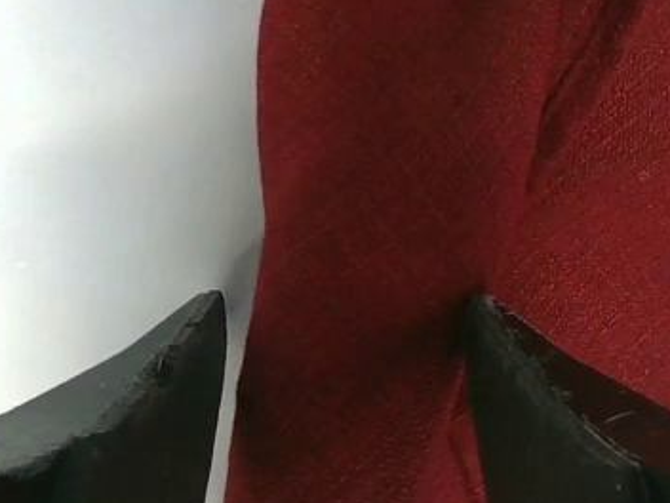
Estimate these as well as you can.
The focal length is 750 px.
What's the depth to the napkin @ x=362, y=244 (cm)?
14.4
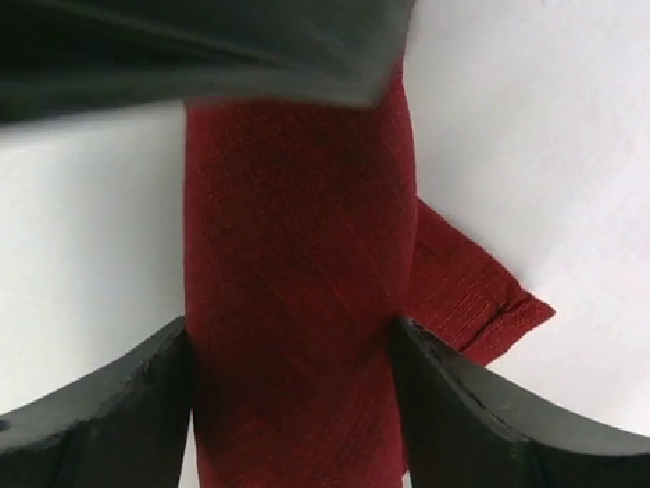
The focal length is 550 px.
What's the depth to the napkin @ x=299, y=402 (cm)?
13.1
